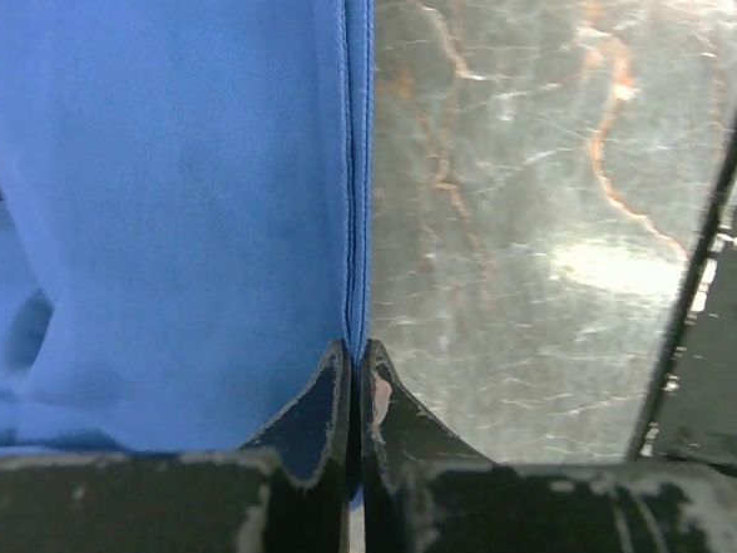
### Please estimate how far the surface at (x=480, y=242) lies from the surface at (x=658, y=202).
Roughly 8cm in a straight line.

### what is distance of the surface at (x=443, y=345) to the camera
Its depth is about 27cm.

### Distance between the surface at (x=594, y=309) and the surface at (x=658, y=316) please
Estimated: 3cm.

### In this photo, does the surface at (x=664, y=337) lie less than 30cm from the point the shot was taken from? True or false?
True.

